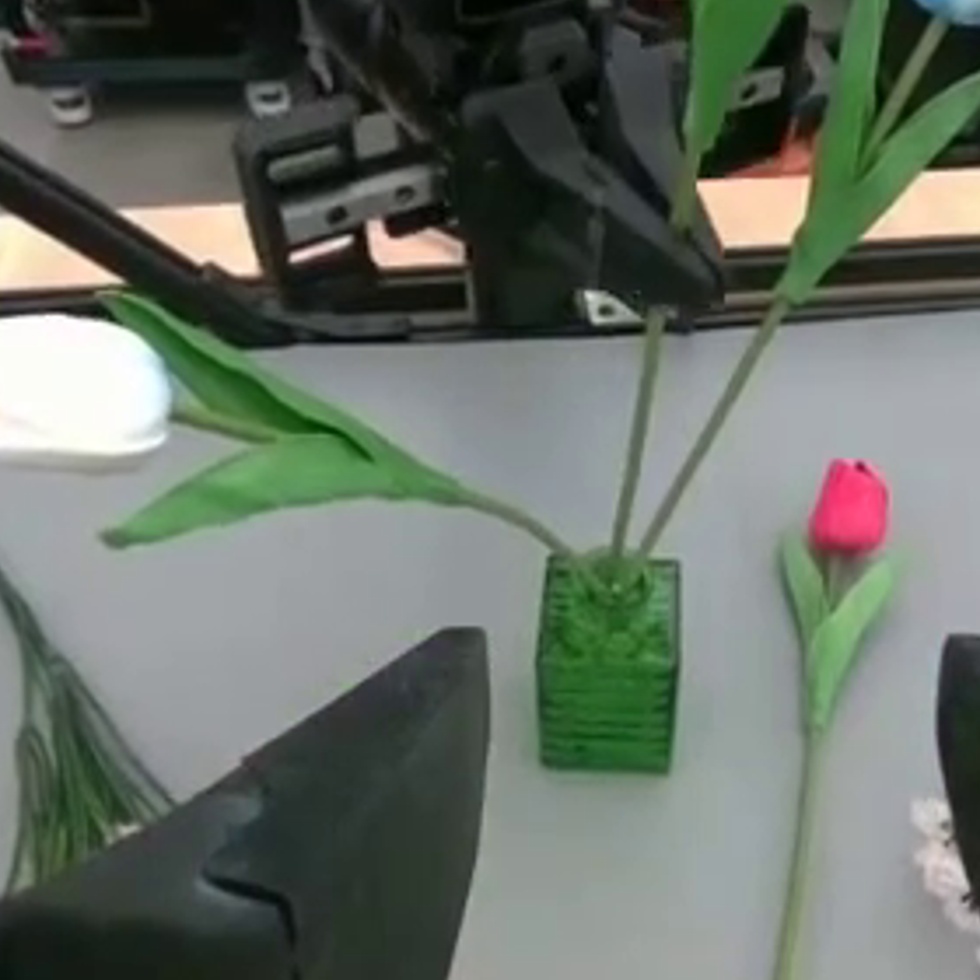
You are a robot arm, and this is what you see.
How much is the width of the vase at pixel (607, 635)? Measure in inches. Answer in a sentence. The real-world width of the vase at pixel (607, 635) is close to 1.9 in.
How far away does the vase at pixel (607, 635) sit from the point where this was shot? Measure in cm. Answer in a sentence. In this image, the depth of the vase at pixel (607, 635) is roughly 39.8 cm.
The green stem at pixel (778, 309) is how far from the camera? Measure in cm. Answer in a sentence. The depth of the green stem at pixel (778, 309) is 34.4 cm.
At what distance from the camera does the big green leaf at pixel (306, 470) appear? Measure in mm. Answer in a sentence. The big green leaf at pixel (306, 470) is at a depth of 258 mm.
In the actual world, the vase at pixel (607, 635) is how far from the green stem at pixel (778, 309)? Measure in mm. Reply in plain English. Straight-line distance, the vase at pixel (607, 635) to the green stem at pixel (778, 309): 131 mm.
